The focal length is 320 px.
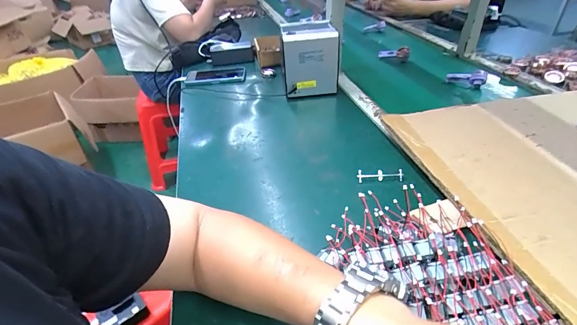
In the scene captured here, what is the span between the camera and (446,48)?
1155mm

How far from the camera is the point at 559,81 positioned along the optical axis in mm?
864

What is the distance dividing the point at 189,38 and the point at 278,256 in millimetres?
1079

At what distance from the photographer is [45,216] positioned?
206 mm

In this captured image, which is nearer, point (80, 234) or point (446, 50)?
point (80, 234)

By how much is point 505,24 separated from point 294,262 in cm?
168.4

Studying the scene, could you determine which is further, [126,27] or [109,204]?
[126,27]

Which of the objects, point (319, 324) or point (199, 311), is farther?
point (199, 311)

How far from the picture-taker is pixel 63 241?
210mm

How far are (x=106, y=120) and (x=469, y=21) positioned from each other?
72.74 inches

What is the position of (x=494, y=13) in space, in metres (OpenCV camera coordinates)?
(0.990, -0.716, 1.525)

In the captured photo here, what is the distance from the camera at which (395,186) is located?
502 mm

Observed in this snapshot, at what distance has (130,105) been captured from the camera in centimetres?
182.1

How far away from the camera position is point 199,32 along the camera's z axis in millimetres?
1134

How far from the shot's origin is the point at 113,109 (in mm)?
1847

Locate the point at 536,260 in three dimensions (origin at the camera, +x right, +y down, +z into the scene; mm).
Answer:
(285, 112, 364)

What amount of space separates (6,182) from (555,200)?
22.97 inches

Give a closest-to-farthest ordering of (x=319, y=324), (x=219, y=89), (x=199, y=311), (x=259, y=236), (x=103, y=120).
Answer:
1. (x=319, y=324)
2. (x=259, y=236)
3. (x=199, y=311)
4. (x=219, y=89)
5. (x=103, y=120)

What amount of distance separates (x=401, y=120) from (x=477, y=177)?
17.6 cm

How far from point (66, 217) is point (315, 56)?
0.585 meters

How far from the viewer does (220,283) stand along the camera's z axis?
0.304 meters

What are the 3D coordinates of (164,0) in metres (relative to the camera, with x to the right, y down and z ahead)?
(-0.444, -0.580, 1.137)

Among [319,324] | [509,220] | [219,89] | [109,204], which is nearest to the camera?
[319,324]
